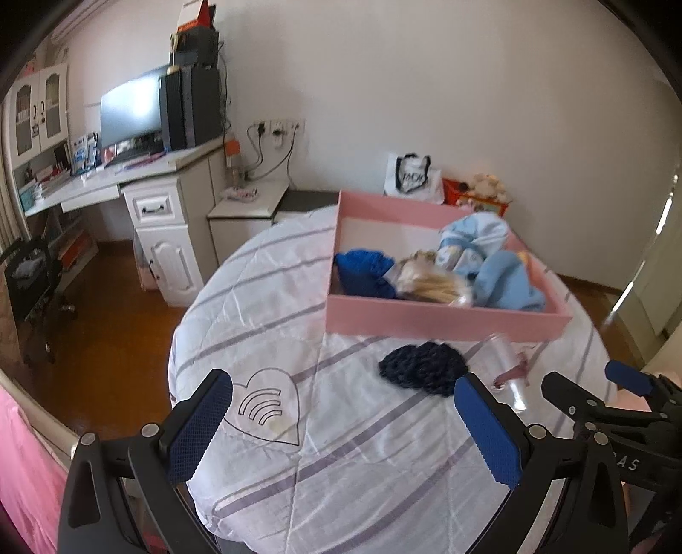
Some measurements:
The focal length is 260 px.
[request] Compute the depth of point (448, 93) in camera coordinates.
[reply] Looking through the camera, point (448, 93) is about 112.3 centimetres away.
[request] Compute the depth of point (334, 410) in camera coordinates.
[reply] Looking through the camera, point (334, 410) is about 27.3 centimetres away.
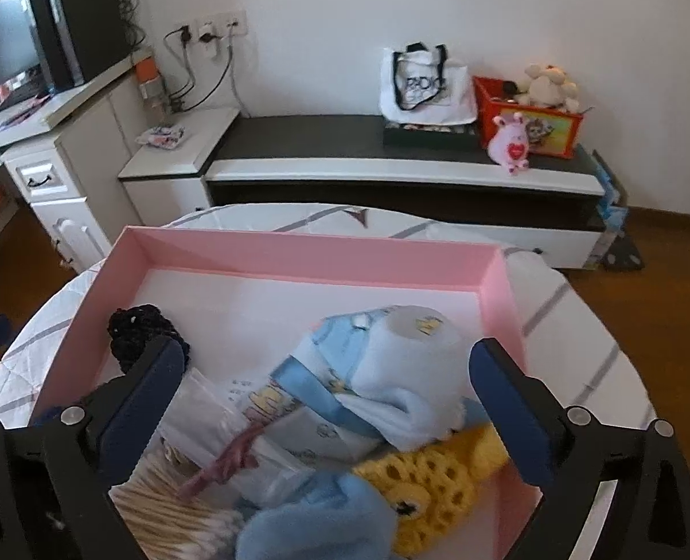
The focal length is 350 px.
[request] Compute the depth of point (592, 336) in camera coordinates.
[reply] Looking through the camera, point (592, 336) is about 22.2 centimetres away.
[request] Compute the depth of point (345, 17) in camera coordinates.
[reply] Looking through the camera, point (345, 17) is about 84.2 centimetres away.
